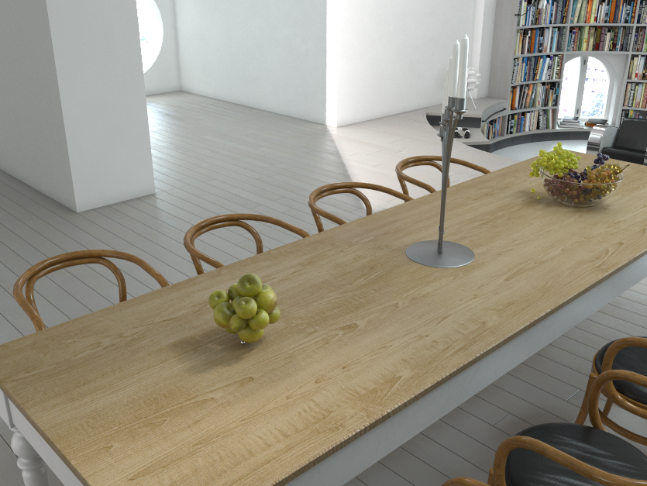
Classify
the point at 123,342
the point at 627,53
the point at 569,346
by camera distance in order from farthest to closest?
the point at 627,53 → the point at 569,346 → the point at 123,342

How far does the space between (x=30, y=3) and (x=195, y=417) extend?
4.34m

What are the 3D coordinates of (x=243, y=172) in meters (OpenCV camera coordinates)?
(-0.75, -0.66, 6.40)

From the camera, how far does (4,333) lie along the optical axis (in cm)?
368

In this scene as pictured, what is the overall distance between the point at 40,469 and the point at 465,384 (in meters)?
1.35

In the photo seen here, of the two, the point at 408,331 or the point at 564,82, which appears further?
the point at 564,82

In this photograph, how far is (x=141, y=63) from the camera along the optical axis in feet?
17.8

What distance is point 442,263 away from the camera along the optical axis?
257cm

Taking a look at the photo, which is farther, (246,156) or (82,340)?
(246,156)

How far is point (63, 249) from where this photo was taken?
15.5 feet

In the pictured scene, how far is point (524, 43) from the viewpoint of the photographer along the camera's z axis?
373 inches

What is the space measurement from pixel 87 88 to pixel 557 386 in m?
3.94

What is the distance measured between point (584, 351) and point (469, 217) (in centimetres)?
107

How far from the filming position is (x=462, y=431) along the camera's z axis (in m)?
2.93

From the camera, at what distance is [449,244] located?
2725 millimetres

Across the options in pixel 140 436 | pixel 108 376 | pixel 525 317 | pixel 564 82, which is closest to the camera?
pixel 140 436

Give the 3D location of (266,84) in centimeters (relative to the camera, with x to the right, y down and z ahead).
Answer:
(-73, -204, 879)

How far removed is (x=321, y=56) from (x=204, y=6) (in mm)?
2377

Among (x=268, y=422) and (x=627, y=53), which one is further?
(x=627, y=53)

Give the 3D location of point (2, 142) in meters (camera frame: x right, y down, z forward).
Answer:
(-2.94, -0.92, 6.27)

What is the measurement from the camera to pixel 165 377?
1.89 m

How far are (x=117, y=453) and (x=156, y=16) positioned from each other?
9252 millimetres

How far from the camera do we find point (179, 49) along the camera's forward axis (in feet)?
33.0
